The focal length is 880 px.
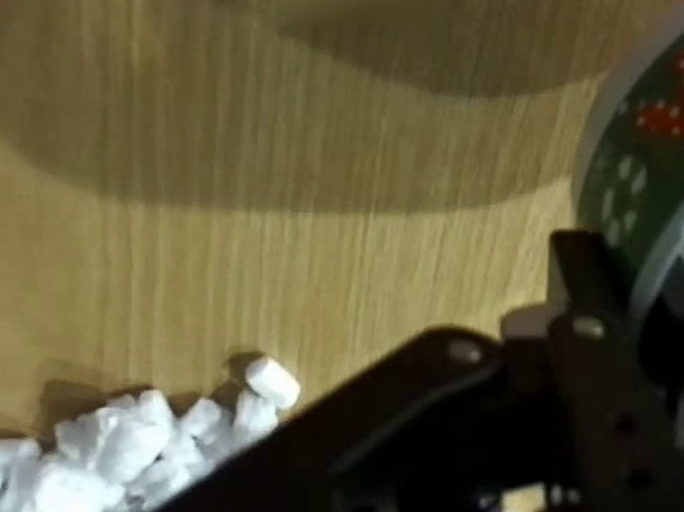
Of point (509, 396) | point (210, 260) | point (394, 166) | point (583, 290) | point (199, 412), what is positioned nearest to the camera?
point (509, 396)

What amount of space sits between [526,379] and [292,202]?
0.498 feet

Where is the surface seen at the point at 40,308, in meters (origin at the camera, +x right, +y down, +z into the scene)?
(-0.092, 0.016, 0.288)

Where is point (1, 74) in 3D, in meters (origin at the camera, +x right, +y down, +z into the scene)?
(-0.087, -0.048, 0.238)

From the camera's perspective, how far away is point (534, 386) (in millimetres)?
121

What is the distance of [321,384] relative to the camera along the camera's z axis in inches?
12.34

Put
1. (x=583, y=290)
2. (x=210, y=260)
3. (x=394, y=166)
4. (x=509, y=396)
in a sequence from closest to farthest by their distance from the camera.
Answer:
(x=509, y=396) → (x=583, y=290) → (x=394, y=166) → (x=210, y=260)

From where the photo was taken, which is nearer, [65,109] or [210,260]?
[65,109]

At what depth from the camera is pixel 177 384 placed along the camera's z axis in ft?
1.020

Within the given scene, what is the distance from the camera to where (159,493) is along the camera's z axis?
0.325 meters

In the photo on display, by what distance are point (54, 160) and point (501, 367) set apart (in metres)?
0.174

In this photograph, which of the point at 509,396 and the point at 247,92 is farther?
the point at 247,92

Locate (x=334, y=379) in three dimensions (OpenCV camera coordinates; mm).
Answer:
(-2, 43, 312)

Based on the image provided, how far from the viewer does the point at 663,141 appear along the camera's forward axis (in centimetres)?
14.2

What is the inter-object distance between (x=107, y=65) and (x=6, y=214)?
0.059 metres

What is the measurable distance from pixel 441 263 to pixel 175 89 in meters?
0.099

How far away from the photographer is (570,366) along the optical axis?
0.373 ft

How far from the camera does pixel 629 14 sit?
228mm

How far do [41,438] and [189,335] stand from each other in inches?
2.80

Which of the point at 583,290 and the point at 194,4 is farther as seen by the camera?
the point at 194,4

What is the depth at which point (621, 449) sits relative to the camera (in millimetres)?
92

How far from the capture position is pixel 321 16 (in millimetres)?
228

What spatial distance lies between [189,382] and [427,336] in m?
0.200
